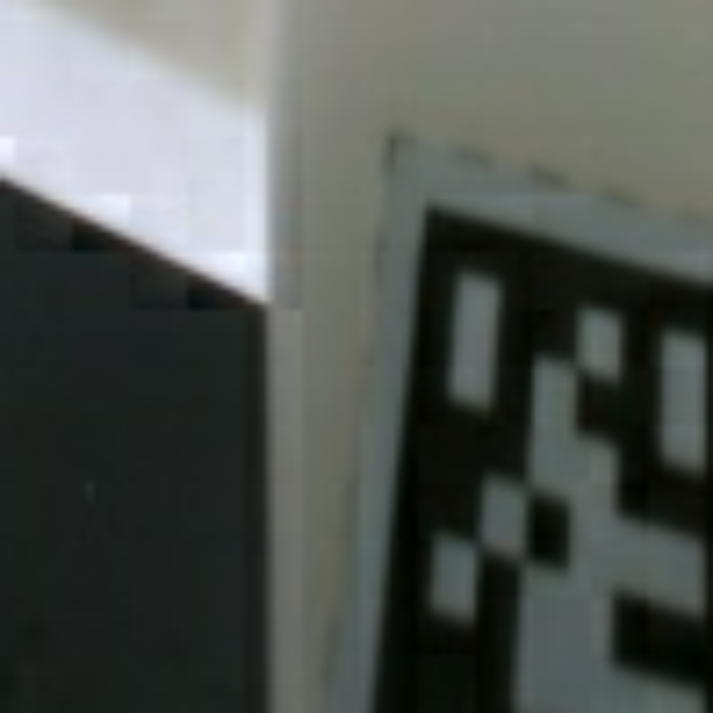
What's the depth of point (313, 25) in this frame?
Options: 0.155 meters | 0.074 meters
0.074 meters

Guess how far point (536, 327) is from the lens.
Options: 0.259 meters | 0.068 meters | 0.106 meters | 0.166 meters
0.068 meters

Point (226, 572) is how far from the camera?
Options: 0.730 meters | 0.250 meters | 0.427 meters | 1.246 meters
0.250 meters

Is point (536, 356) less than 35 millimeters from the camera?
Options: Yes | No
No

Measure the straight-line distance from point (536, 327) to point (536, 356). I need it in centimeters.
0.1 centimeters

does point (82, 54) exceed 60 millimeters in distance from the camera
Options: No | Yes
Yes

